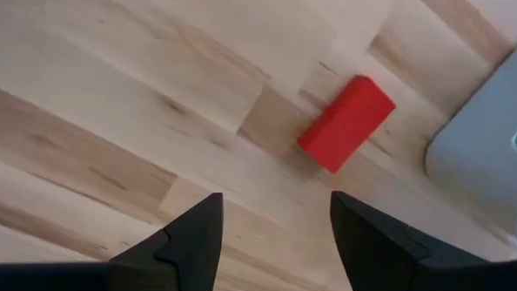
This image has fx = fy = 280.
Query: Is the red block at pixel [345, 122] in the direction the gripper goes when it moves left in the camera image?
Result: No.
Query: Would you be wrong to say the pale bin at pixel [483, 154] is in neither the centre nor the right of the picture?
Result: Yes.
